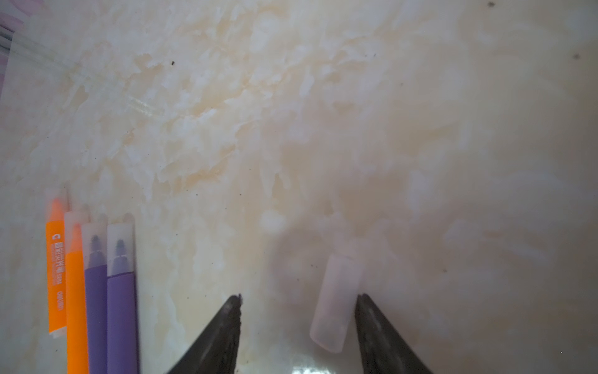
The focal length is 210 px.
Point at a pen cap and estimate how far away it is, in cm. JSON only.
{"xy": [121, 251], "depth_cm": 16.0}
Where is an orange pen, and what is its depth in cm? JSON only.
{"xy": [78, 359], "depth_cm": 15.6}
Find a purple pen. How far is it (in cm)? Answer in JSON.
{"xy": [121, 292], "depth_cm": 15.1}
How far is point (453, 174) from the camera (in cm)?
9.2
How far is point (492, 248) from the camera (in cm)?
8.4
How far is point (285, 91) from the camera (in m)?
0.133
